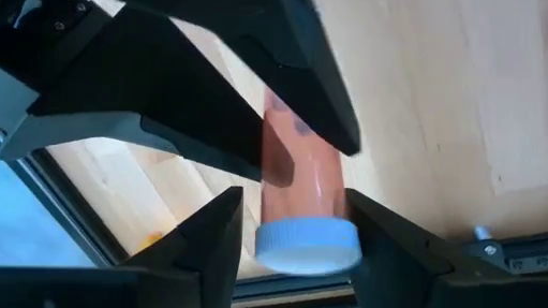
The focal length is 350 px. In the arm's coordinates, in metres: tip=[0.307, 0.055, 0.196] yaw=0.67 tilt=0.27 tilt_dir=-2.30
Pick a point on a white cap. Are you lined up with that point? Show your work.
White cap: pixel (309, 245)
Where the gripper would land: (291, 203)
Gap right in the picture ≈ 0.009 m
Gap up in the picture ≈ 0.007 m (as if seen from straight overhead; perspective puts the point's pixel below the landing spot)
Picture right, in the arm's axes = (cos(yaw), sin(yaw)) = (cos(0.67), sin(0.67)) = (0.784, 0.621)
Picture up, in the arm's axes = (-sin(yaw), cos(yaw)) = (-0.621, 0.784)
Move = gap right × picture right + gap up × picture up = 0.009 × (0.784, 0.621) + 0.007 × (-0.621, 0.784) = (0.003, 0.011) m
Target = tip + move = (0.307, 0.055) + (0.003, 0.011) = (0.310, 0.066) m
Distance to move = √(0.003² + 0.011²) = 0.011 m
Lined up (within 0.02 m)? 0.011 < 0.02, so yes
